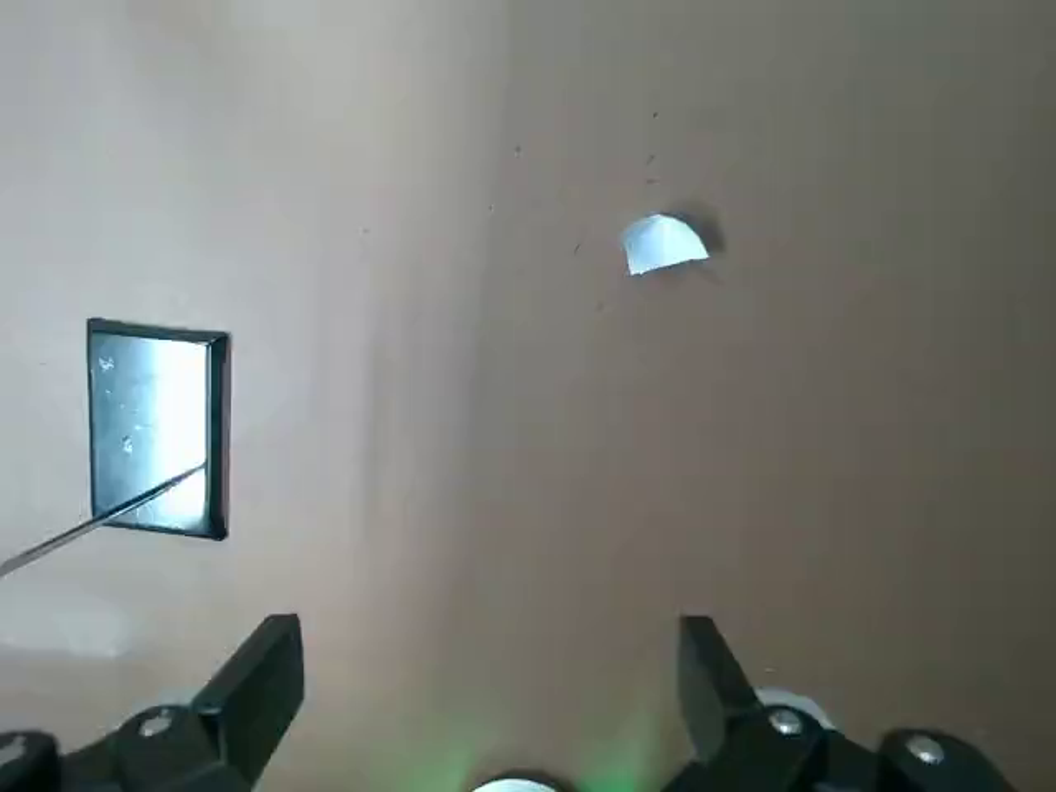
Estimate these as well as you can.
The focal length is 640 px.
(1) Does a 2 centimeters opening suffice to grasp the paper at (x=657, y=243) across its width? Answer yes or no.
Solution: no
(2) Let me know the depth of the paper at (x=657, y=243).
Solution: The depth is 56.2 centimeters.
